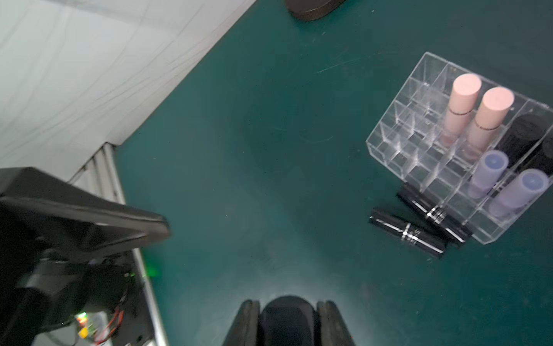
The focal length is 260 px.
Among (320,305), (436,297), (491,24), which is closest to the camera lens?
(320,305)

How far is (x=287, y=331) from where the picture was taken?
0.254 ft

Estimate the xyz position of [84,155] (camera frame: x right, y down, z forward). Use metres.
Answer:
(-0.414, -0.035, 0.570)

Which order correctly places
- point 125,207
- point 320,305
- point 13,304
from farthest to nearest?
1. point 125,207
2. point 13,304
3. point 320,305

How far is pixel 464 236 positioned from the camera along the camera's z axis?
25.4 centimetres

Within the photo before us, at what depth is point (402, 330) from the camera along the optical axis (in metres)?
0.258

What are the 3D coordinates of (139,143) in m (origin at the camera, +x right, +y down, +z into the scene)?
(-0.281, -0.058, 0.542)

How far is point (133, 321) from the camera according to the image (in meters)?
0.384

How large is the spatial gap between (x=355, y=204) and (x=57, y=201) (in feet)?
0.919

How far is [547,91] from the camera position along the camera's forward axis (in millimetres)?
273

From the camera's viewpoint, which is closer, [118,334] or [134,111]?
[118,334]

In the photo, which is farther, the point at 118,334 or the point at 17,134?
the point at 17,134

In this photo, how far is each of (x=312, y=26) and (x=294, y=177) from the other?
0.855ft

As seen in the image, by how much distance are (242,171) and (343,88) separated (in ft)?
0.629

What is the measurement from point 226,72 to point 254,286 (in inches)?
14.42

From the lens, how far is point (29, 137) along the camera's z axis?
0.493 meters

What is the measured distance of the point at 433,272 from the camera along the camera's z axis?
263mm

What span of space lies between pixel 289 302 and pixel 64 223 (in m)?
0.123

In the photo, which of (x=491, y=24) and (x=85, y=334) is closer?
(x=491, y=24)

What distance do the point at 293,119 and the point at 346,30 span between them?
16.2cm

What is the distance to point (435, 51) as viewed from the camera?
341 millimetres

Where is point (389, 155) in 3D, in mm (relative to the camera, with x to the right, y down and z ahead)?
(140, -20, 320)

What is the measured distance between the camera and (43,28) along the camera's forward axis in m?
0.408
